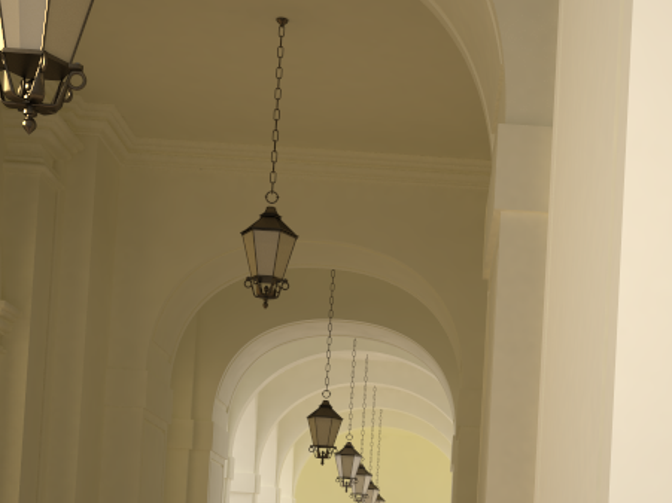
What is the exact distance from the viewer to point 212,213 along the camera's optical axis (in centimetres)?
1557

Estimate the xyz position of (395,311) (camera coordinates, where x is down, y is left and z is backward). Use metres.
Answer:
(0.88, -0.88, -19.74)

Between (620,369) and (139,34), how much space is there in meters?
11.4

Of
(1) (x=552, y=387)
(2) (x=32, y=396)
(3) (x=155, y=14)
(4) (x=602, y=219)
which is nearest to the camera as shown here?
(4) (x=602, y=219)

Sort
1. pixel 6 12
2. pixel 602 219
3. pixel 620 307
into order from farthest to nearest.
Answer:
pixel 6 12, pixel 602 219, pixel 620 307

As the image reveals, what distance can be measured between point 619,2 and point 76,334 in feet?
41.5

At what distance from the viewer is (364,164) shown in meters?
15.5

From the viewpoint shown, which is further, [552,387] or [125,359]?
[125,359]

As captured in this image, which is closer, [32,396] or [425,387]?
[32,396]

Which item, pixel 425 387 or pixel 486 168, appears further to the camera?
pixel 425 387

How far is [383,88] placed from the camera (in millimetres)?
13534

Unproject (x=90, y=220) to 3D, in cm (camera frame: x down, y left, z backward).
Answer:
(-27, 258, -1459)

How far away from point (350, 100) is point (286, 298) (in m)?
6.43

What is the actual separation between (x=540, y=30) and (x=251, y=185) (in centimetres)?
907

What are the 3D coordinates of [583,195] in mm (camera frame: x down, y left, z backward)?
(-105, -460, -2476)

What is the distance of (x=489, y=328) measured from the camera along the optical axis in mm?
7171

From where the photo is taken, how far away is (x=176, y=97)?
14301 mm

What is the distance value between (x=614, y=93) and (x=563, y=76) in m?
1.06

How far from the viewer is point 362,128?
1468 centimetres

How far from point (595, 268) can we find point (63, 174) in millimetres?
12868

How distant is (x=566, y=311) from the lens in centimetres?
264

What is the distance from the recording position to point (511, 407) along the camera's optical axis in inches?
248

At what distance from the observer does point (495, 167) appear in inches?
263
